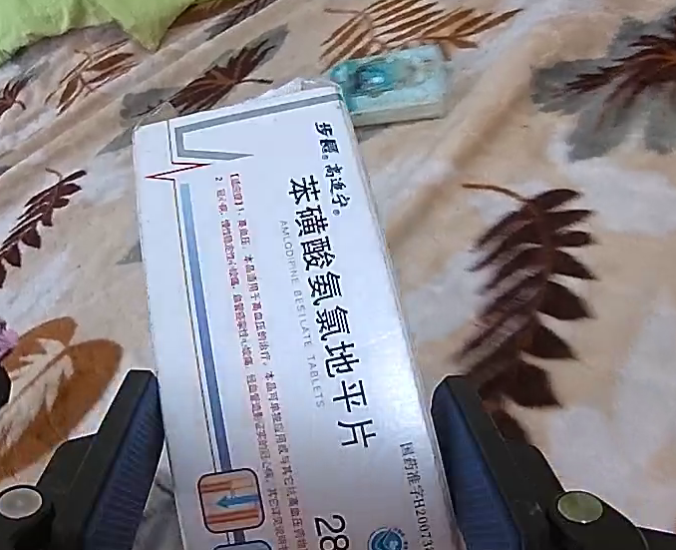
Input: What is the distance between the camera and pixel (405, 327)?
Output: Pixel (405, 327) has a depth from the camera of 11.5 centimetres.
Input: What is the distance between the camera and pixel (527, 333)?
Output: Pixel (527, 333) has a depth from the camera of 23.7 centimetres.
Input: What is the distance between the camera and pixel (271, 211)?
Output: Pixel (271, 211) has a depth from the camera of 12.5 centimetres.
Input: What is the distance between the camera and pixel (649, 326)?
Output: Pixel (649, 326) has a depth from the camera of 21.8 centimetres.
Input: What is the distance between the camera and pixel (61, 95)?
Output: Pixel (61, 95) has a depth from the camera of 59.4 centimetres.
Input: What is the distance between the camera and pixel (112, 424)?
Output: Pixel (112, 424) has a depth from the camera of 9.6 centimetres.
